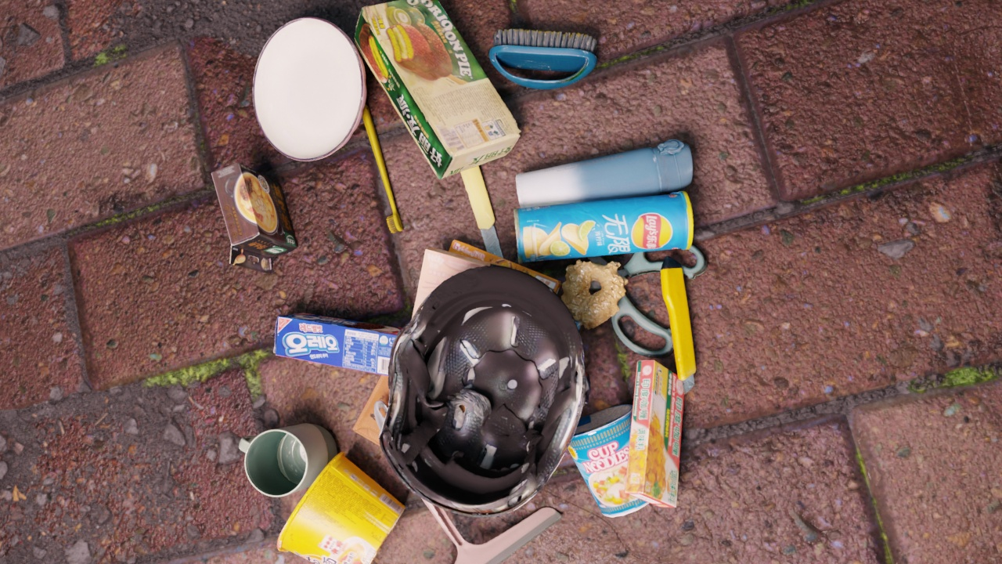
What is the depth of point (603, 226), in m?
0.84
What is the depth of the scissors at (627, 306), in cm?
91.0
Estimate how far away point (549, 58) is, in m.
0.92
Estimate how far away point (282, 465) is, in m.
0.89
